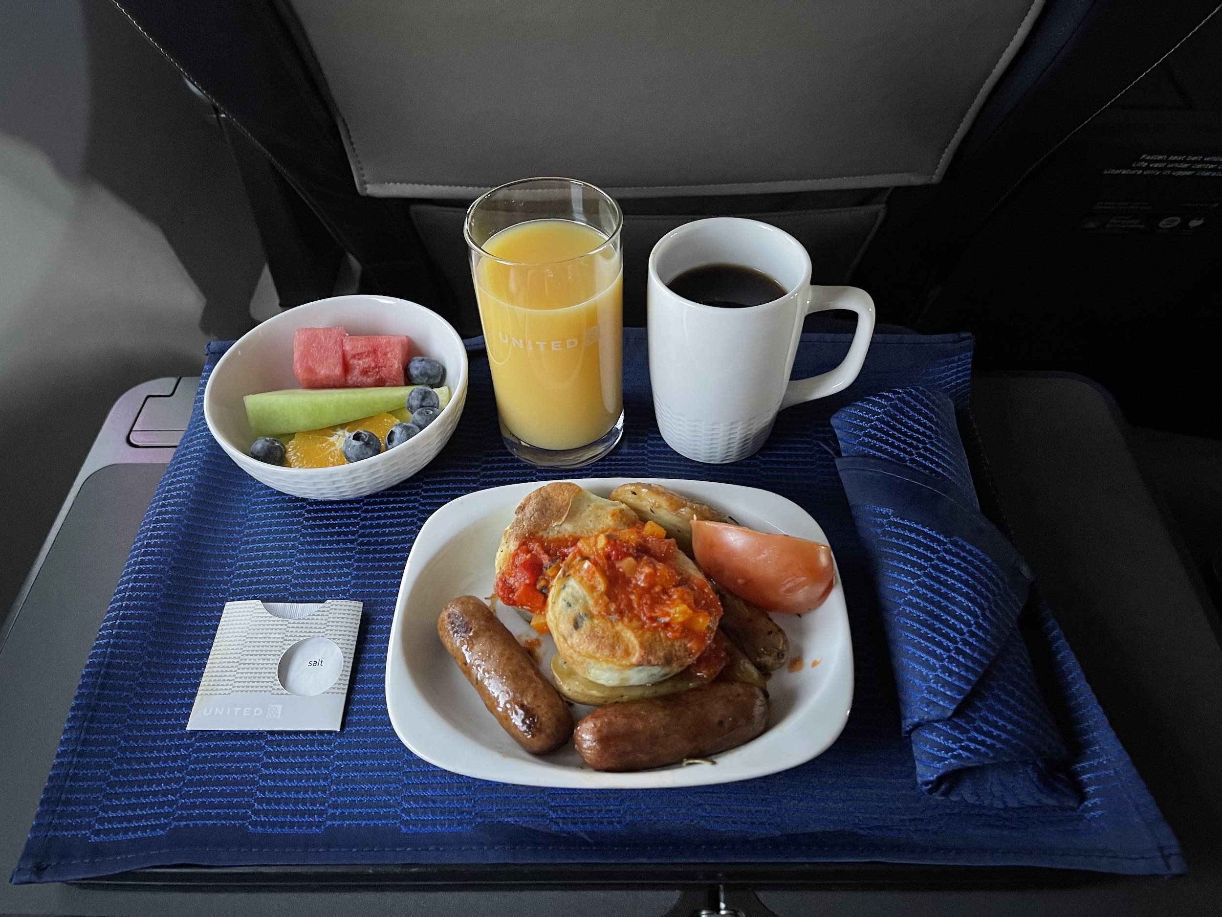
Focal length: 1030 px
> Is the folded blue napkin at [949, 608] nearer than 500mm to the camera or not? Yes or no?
Yes.
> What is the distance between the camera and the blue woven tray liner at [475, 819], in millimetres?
The camera is 379mm from the blue woven tray liner at [475, 819].
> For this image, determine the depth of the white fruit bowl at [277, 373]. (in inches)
Around 19.2in.
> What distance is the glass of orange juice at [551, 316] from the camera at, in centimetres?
41.9cm from the camera.
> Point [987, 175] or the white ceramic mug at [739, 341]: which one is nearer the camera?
The white ceramic mug at [739, 341], by the look of it.
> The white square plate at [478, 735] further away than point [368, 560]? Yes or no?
No.
